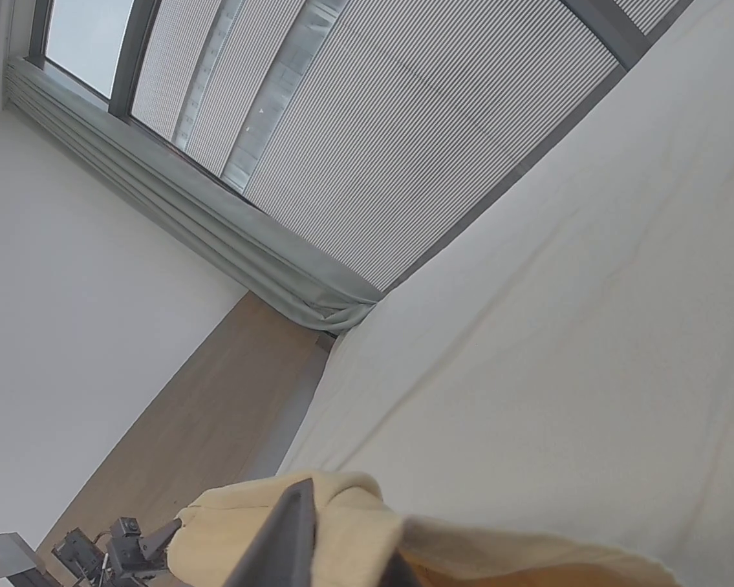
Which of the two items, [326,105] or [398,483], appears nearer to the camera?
[398,483]

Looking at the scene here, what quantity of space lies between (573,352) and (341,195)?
3.538 feet

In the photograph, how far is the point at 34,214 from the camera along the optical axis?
41.35 inches

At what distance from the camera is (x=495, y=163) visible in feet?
3.690

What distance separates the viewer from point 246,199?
1.415 metres

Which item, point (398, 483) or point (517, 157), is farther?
point (517, 157)

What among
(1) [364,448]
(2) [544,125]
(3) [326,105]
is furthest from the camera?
(3) [326,105]

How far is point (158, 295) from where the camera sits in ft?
4.048

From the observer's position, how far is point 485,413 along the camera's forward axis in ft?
1.591

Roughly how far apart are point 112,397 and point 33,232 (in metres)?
0.870

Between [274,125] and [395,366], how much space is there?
1.017 m

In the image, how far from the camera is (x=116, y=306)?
1090 millimetres

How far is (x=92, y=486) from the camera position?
0.689 meters

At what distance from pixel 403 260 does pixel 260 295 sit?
0.635 meters

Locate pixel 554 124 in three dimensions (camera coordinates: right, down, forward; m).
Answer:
(0.643, -0.565, 1.005)

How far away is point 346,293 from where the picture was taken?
142.3 cm

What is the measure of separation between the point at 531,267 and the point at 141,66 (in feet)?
5.776

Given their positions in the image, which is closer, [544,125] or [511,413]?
[511,413]

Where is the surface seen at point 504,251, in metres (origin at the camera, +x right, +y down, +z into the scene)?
(0.330, -0.100, 0.783)

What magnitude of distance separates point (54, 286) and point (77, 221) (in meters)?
0.380

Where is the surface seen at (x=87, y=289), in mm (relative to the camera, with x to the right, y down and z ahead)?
(-1098, -25, 1052)

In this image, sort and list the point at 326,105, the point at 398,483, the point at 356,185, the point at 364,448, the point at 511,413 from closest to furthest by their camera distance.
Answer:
the point at 511,413
the point at 398,483
the point at 364,448
the point at 326,105
the point at 356,185

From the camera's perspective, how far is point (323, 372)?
4.468 feet
